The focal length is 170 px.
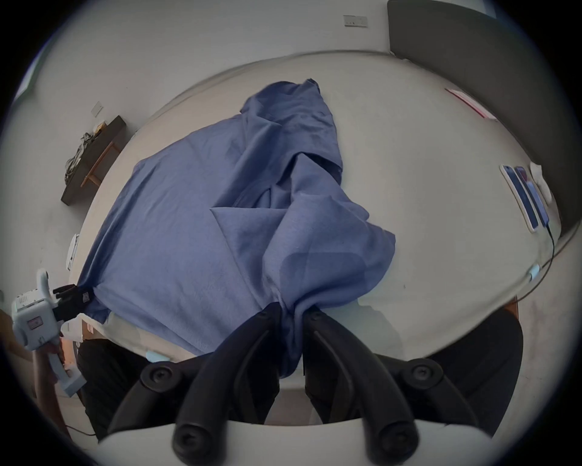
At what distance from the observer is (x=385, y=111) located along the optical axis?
0.244 metres

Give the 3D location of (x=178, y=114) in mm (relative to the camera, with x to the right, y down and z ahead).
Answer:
(-493, -524, 532)

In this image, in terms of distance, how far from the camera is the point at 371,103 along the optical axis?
0.262 meters

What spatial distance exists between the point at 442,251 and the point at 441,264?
0.017 meters

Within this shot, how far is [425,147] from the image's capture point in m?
0.191

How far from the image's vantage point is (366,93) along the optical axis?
0.939 feet

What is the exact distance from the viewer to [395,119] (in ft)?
0.749

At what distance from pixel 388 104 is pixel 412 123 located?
0.264ft

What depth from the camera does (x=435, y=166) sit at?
17.7 cm

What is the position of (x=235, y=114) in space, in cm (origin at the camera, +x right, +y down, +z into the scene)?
(-13.3, -28.5, 33.8)

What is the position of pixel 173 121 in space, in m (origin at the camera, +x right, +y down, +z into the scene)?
(-0.473, -0.453, 0.493)

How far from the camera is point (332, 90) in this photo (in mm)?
313

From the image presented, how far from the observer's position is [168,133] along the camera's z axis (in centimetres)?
43.3

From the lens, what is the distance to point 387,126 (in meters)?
0.226
